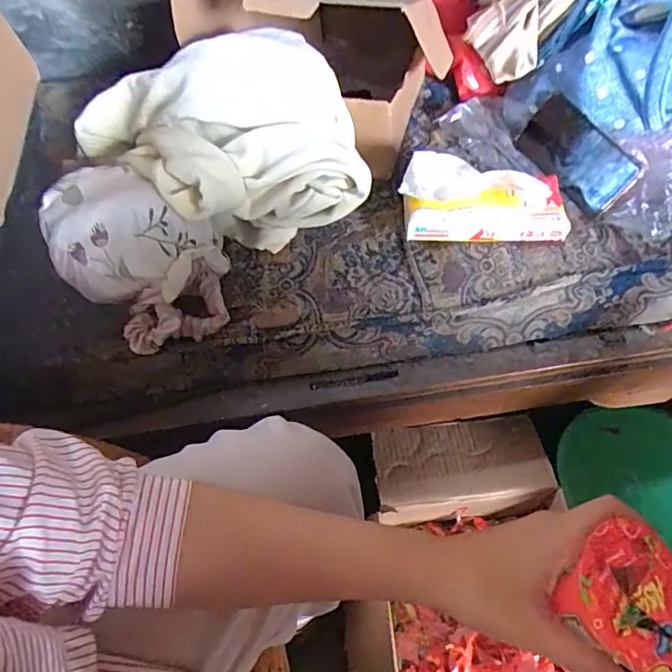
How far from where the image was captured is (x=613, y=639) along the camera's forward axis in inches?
9.06

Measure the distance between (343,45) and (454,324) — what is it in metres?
0.40

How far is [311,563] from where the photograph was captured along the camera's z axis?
0.29 m

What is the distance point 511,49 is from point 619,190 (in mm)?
229

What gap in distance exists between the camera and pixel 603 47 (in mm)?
617

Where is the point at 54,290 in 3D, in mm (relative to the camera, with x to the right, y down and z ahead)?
(-302, -48, 570)

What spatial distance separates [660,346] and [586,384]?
86 millimetres

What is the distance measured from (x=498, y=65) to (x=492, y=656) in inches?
28.59

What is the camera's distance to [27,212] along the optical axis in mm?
611

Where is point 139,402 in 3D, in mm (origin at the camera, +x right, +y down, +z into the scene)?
(-209, 72, 556)

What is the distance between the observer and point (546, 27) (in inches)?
25.92

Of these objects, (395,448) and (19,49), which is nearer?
(19,49)

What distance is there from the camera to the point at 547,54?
2.179ft

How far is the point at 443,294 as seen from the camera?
1.828 ft

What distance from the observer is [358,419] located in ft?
1.91

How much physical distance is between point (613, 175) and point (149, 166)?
512 mm

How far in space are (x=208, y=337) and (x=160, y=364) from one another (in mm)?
61

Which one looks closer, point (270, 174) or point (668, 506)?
point (270, 174)

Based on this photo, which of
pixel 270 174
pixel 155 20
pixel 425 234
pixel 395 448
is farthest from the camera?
pixel 155 20

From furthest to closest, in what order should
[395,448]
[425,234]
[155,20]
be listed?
1. [155,20]
2. [395,448]
3. [425,234]

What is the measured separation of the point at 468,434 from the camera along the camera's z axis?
0.71m

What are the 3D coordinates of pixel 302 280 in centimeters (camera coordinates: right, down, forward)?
(-3.7, -6.0, 57.4)

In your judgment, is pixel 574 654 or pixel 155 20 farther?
pixel 155 20
